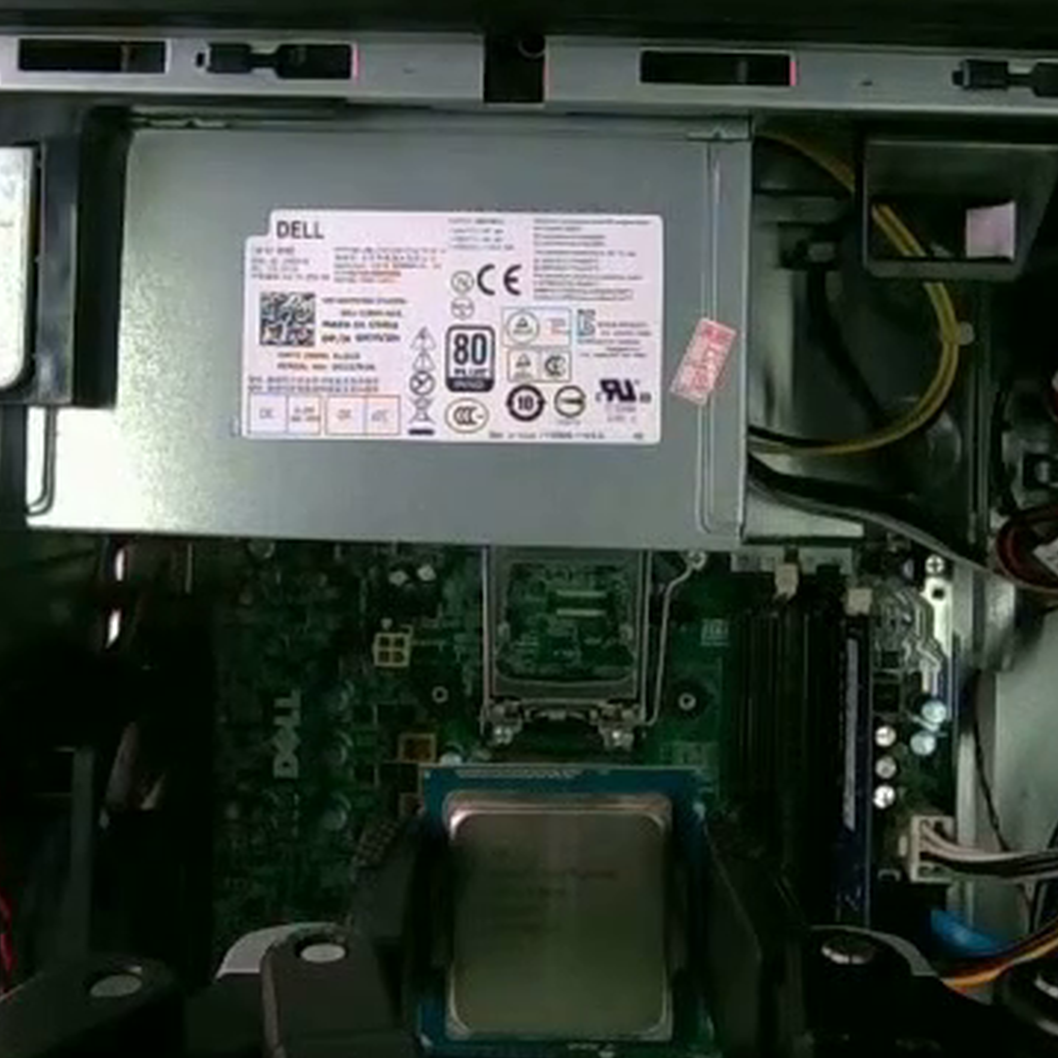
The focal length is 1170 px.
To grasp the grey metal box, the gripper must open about 4 inches.
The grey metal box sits 9 inches from the camera.
